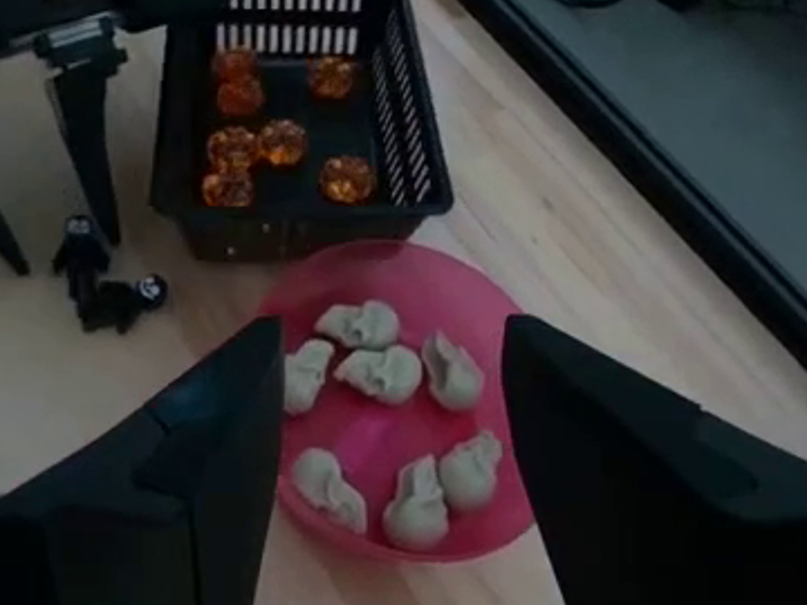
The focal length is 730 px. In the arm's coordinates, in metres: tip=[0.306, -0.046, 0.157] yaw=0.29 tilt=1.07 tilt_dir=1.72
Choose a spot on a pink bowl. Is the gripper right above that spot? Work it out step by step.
Pink bowl: at (496, 296)
Spot straight below the gripper: (226, 598)
Error right in the picture: about 0.093 m
Error up in the picture: about 0.105 m
Picture right, in the arm's axes = (cos(yaw), sin(yaw)) = (cos(0.29), sin(0.29)) = (0.958, 0.286)
Picture up, in the arm's axes = (-sin(yaw), cos(yaw)) = (-0.286, 0.958)
Move = error right * picture right + error up * picture up = 0.093 * (0.958, 0.286) + 0.105 * (-0.286, 0.958) = (0.059, 0.127) m
Goal = tip + move = (0.306, -0.046) + (0.059, 0.127) = (0.365, 0.081) m
Distance to move = sqrt(0.059^2 + 0.127^2) = 0.140 m
Lined up (within 0.02 m)? 0.140 >= 0.02, so no
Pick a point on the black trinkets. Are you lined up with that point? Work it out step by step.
Black trinkets: at (110, 296)
Spot straight below the gripper: (226, 598)
Error right in the picture: about -0.054 m
Error up in the picture: about 0.101 m
Picture right, in the arm's axes = (cos(yaw), sin(yaw)) = (cos(0.29), sin(0.29)) = (0.958, 0.286)
Picture up, in the arm's axes = (-sin(yaw), cos(yaw)) = (-0.286, 0.958)
Move = error right * picture right + error up * picture up = -0.054 * (0.958, 0.286) + 0.101 * (-0.286, 0.958) = (-0.081, 0.081) m
Goal = tip + move = (0.306, -0.046) + (-0.081, 0.081) = (0.225, 0.035) m
Distance to move = sqrt((-0.081)^2 + 0.081^2) = 0.115 m
Lined up (within 0.02 m)? 0.115 >= 0.02, so no
